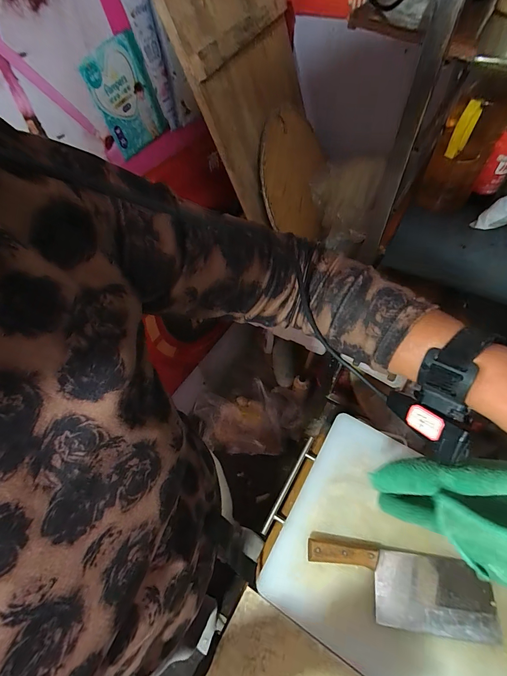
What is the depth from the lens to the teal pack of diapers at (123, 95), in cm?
65.3
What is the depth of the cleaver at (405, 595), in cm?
50.7
